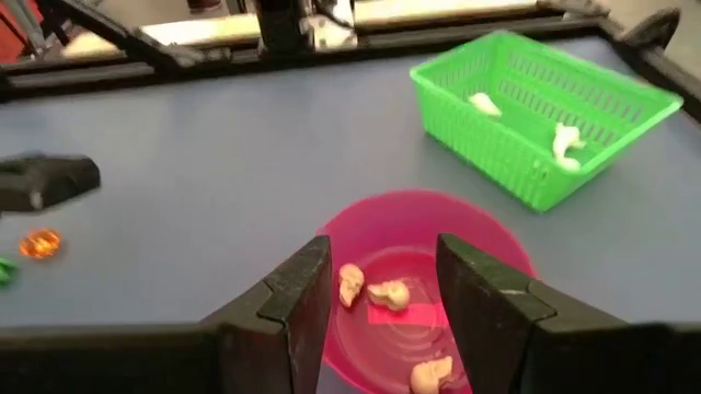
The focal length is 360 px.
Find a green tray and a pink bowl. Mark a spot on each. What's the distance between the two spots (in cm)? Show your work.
Green tray: pixel (515, 164), depth ≈ 24.0 cm
Pink bowl: pixel (498, 246), depth ≈ 19.5 cm
Offset in the image plane ≈ 5.8 cm
Depth offset = 24.0 - 19.5 = 4.5 cm
Total distance = √(offset in the image plane² + depth offset²) = √(5.8² + 4.5²) = 7.3 cm
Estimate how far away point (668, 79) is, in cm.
33.1
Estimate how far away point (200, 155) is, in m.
0.333
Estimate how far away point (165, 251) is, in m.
0.260
